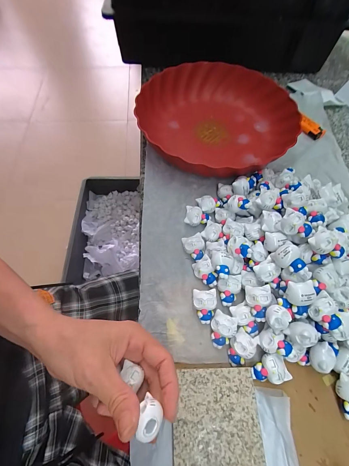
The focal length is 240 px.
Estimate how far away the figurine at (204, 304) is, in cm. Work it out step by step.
Edges: (204, 290), (204, 324)
Real size ≈ 3.6 cm
Size in pixels = 324 - 290 = 34 px
Depth = focal length · real size / size in pixels = 240 · 3.6 / 34 = 25.4 cm
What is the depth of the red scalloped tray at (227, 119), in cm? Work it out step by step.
Edges: (134, 116), (300, 116)
Real size ≈ 26.9 cm
Size in pixels = 300 - 134 = 166 px
Depth = focal length · real size / size in pixels = 240 · 26.9 / 166 = 38.9 cm
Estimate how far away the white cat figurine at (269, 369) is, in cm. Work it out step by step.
Edges: (252, 375), (291, 375)
Real size ≈ 3.8 cm
Size in pixels = 291 - 252 = 39 px
Depth = focal length · real size / size in pixels = 240 · 3.8 / 39 = 23.4 cm
